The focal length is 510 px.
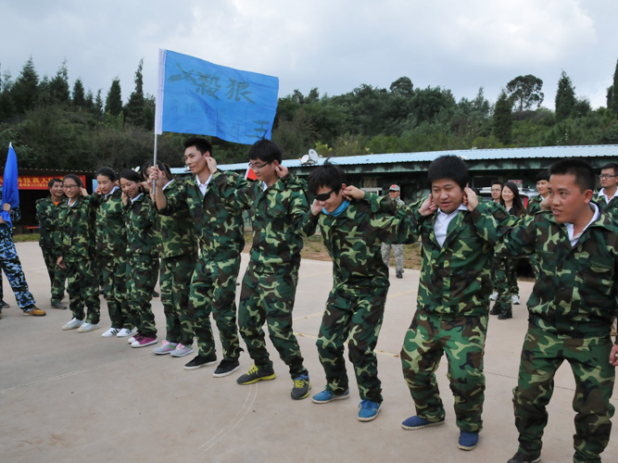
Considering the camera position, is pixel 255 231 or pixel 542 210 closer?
pixel 542 210

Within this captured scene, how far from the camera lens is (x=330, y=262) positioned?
12022 mm

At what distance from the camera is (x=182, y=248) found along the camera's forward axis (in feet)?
16.4

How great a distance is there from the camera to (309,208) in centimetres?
398

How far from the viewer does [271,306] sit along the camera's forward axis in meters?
3.92

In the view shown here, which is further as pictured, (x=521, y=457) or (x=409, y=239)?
(x=409, y=239)

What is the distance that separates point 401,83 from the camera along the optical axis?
237 ft

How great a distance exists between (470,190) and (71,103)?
63.4 metres

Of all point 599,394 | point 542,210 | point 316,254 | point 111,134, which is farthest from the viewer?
point 111,134

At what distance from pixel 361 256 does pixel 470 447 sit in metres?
1.37

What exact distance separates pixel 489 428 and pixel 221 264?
96.3 inches

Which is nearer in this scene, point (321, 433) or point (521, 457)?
point (521, 457)

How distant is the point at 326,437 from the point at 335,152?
37.3 meters

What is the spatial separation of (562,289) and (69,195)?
596cm

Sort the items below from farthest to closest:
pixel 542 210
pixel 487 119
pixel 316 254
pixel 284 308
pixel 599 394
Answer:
pixel 487 119 > pixel 316 254 > pixel 284 308 > pixel 542 210 > pixel 599 394

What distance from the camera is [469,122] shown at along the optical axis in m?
49.0

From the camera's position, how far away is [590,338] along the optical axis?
263 cm

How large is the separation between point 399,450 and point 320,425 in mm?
611

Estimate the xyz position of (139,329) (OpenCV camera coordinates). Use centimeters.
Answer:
(-182, 105, 550)

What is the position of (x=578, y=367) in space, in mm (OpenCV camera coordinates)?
(1427, 718, 2648)

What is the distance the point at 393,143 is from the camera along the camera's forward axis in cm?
4414

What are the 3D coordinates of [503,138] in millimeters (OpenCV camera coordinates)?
(16233, -7766, 41875)

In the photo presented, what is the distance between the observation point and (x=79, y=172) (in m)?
22.9
